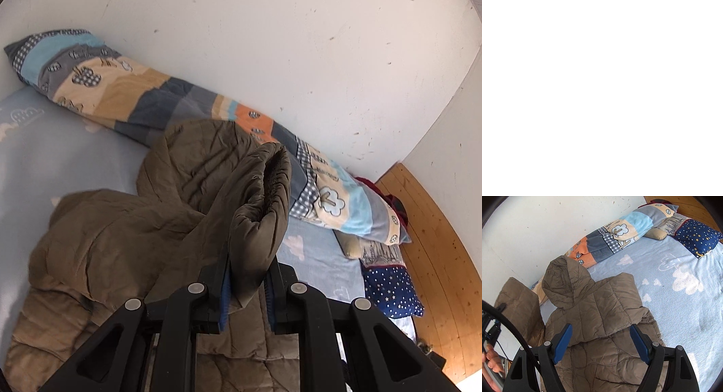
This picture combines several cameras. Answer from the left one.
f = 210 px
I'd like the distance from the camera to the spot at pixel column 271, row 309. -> around 7.1cm
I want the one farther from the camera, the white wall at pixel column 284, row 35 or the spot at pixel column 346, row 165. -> the spot at pixel column 346, row 165
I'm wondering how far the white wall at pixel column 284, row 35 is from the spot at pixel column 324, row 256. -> around 93.3cm
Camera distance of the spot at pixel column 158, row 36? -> around 70.9cm
